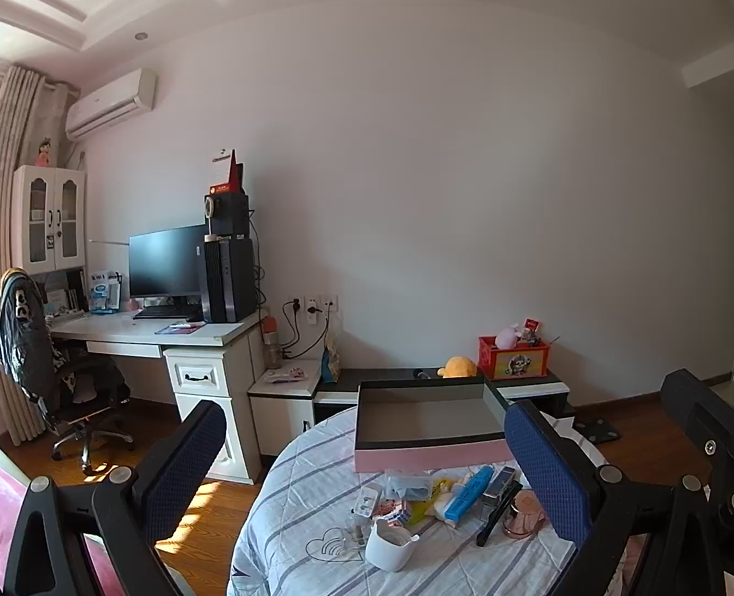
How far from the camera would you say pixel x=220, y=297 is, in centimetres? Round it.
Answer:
138 cm.
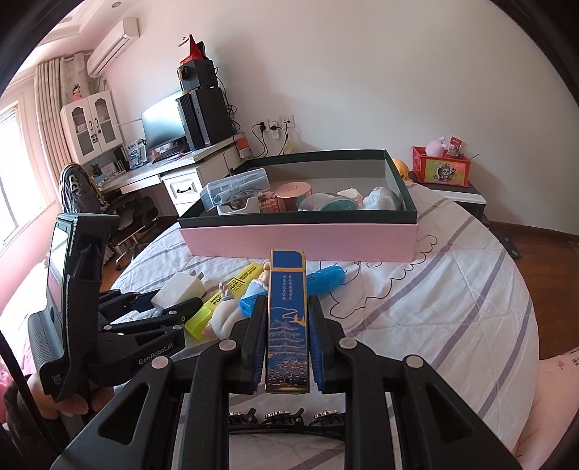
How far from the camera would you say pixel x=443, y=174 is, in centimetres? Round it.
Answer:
94 cm.
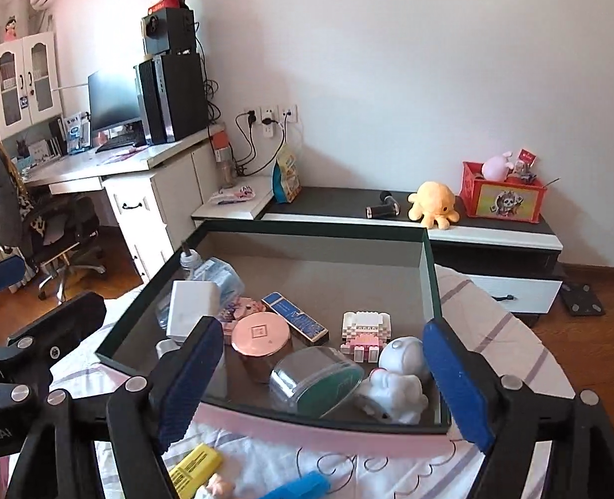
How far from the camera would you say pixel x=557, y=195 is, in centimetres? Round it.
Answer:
107 cm.
